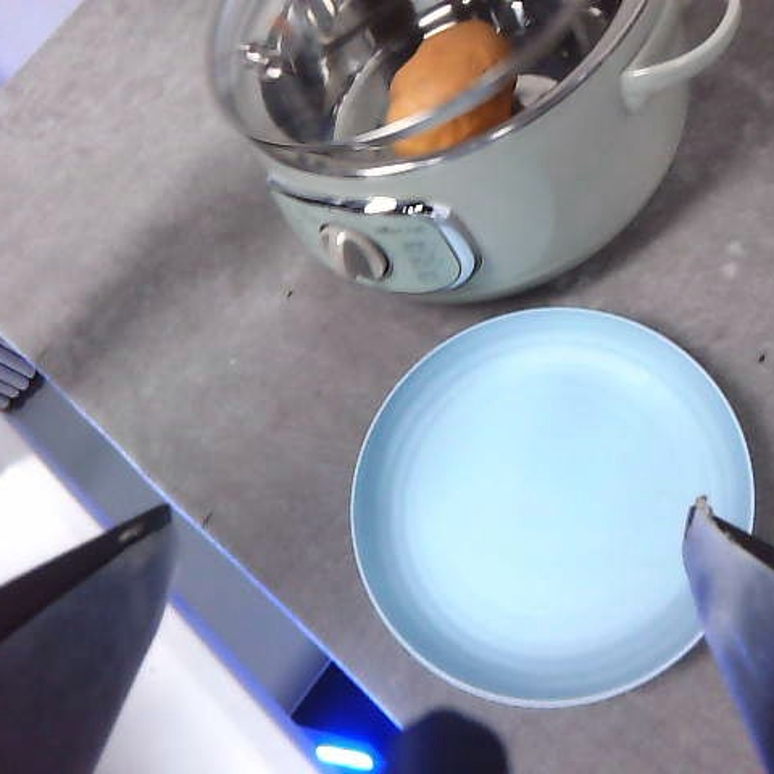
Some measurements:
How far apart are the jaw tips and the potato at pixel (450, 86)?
0.311m.
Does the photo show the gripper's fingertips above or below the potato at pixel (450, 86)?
Below.
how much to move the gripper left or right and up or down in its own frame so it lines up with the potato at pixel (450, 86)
Right 0.010m; up 0.080m.
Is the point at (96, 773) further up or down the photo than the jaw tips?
Down.
